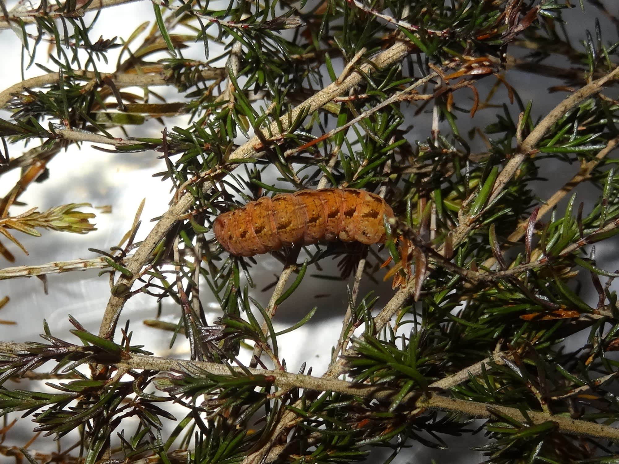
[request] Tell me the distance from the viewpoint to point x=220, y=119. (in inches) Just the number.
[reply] 4.4
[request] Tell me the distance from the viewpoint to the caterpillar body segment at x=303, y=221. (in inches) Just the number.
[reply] 4.4
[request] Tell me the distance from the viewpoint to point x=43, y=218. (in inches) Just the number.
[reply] 4.9
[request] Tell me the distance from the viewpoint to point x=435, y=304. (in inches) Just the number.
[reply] 4.0
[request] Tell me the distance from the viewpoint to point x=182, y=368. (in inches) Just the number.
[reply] 3.7
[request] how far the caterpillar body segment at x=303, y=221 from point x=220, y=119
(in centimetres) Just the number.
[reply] 2.1
